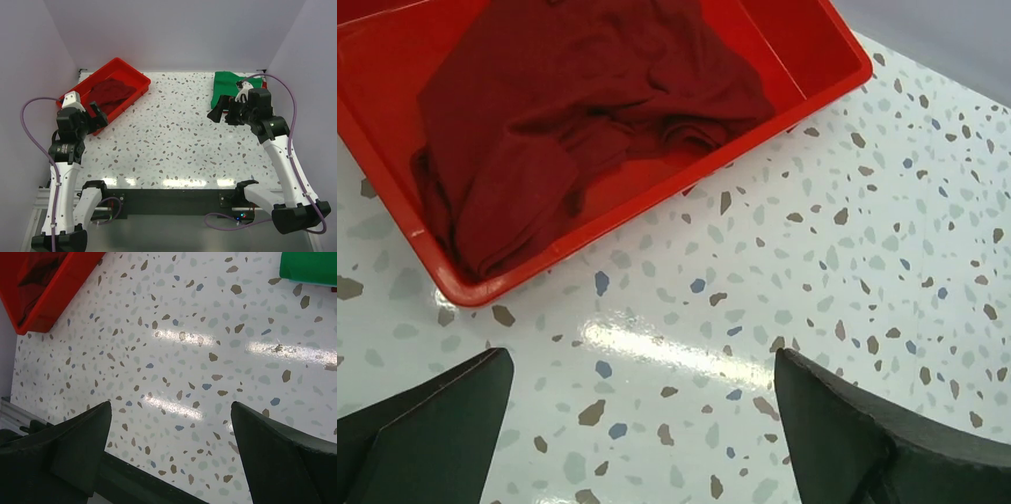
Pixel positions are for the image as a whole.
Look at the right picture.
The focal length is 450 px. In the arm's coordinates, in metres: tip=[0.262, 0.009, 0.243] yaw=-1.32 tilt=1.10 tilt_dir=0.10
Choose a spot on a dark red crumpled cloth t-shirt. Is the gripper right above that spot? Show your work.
Dark red crumpled cloth t-shirt: at (577, 116)
Where the gripper would land: (572, 376)
Gap right in the picture ≈ -0.010 m
Gap up in the picture ≈ 0.207 m
Picture right, in the arm's axes = (cos(yaw), sin(yaw)) = (cos(-1.32), sin(-1.32)) = (0.248, -0.969)
Picture up, in the arm's axes = (-sin(yaw), cos(yaw)) = (0.969, 0.248)
Move = gap right · picture right + gap up · picture up = -0.010 · (0.248, -0.969) + 0.207 · (0.969, 0.248) = (0.198, 0.061) m
New position = tip + move = (0.262, 0.009) + (0.198, 0.061) = (0.460, 0.070) m
Length of the move = √(0.198² + 0.061²) = 0.207 m
Lined up (within 0.02 m)? 0.207 ≥ 0.02, so no
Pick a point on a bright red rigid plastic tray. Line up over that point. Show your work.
Bright red rigid plastic tray: at (651, 199)
Where the gripper would land: (572, 376)
Gap right in the picture ≈ 0.045 m
Gap up in the picture ≈ 0.127 m
Picture right, in the arm's axes = (cos(yaw), sin(yaw)) = (cos(-1.32), sin(-1.32)) = (0.248, -0.969)
Picture up, in the arm's axes = (-sin(yaw), cos(yaw)) = (0.969, 0.248)
Move = gap right · picture right + gap up · picture up = 0.045 · (0.248, -0.969) + 0.127 · (0.969, 0.248) = (0.134, -0.012) m
New position = tip + move = (0.262, 0.009) + (0.134, -0.012) = (0.396, -0.003) m
Length of the move = √(0.134² + (-0.012)²) = 0.135 m
Lined up before the move (within 0.02 m)? 0.135 ≥ 0.02, so no
